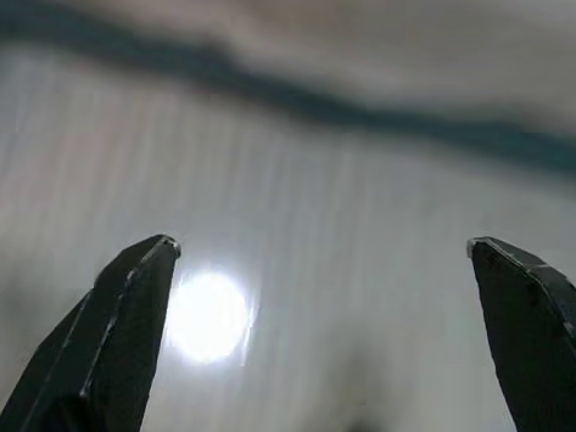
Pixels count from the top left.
is point (214, 414) further away than 340 mm from cam
Yep.

From point (542, 216), how far is point (225, 426)? Tell me briefly.
616 mm or so.

Compute the norm of the vector from point (451, 160) to point (151, 258). Answer in a sentence.
It comes to 801 mm.

Checking: how far is point (451, 160) from my camera right now? Tell me briefly.
Somewhere near 833 mm.

